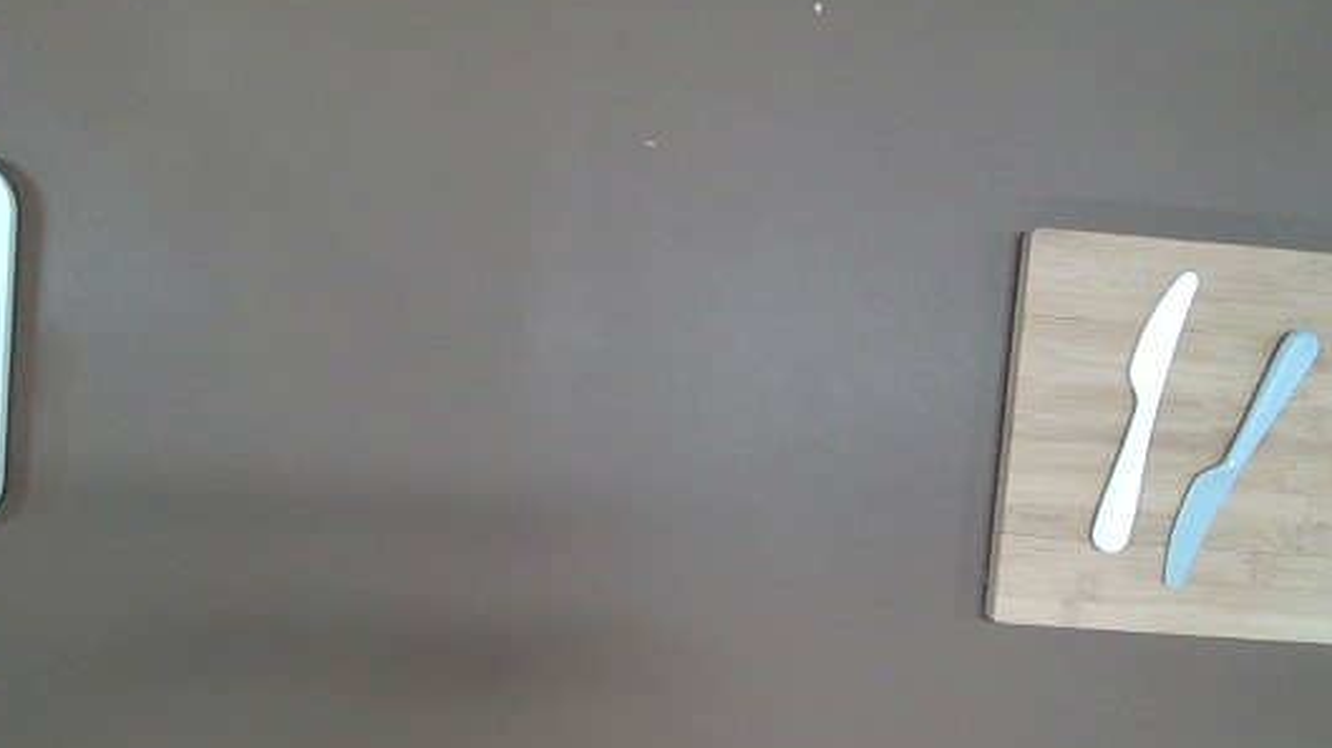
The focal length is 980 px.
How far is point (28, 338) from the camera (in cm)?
56.5
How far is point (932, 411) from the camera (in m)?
0.593
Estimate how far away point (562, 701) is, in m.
0.599
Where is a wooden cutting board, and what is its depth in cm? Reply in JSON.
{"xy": [1292, 567], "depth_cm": 59.4}
